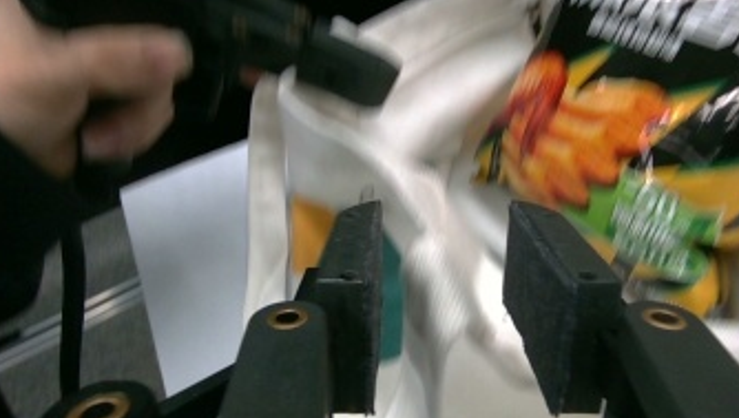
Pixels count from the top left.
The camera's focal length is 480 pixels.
Q: distance from the surface at (29, 120) to the surface at (467, 71)?
A: 21.2cm
Q: distance from the surface at (118, 281) to the surface at (644, 147)?
A: 135.0cm
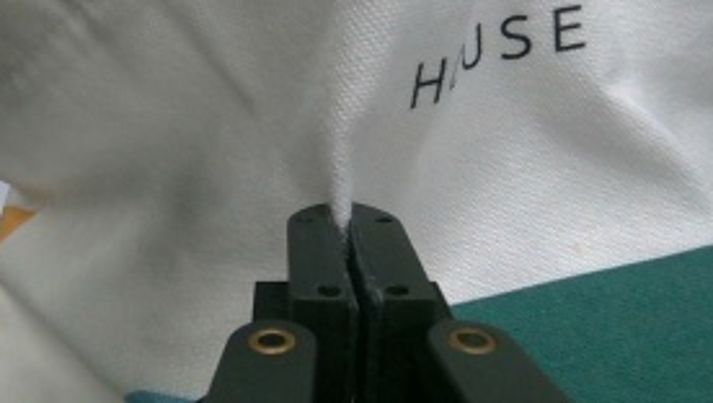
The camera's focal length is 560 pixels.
Q: distance from the surface at (280, 60) to the surface at (386, 40)?
A: 2.0cm
Q: distance from the surface at (337, 120) to the surface at (370, 381)?
A: 4.6cm
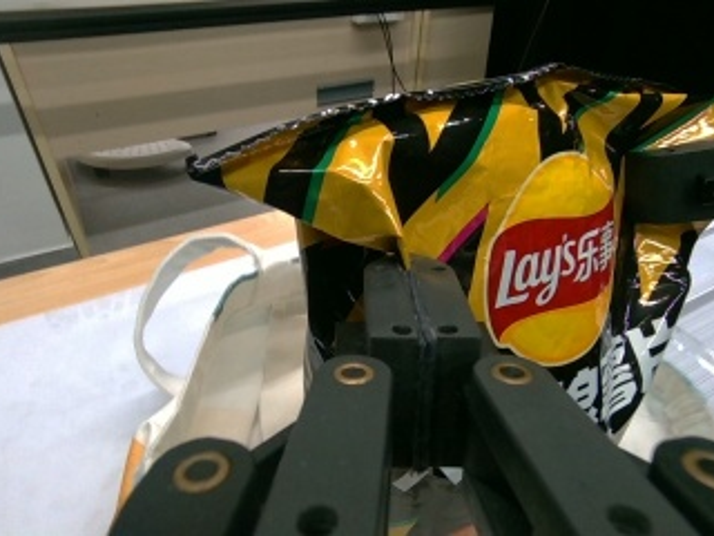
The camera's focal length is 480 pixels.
Q: distance from the surface at (237, 106) to the surface at (273, 48)?
A: 19.7cm
Q: distance from the surface at (529, 322) to the surface at (657, 494)?
A: 8.5cm
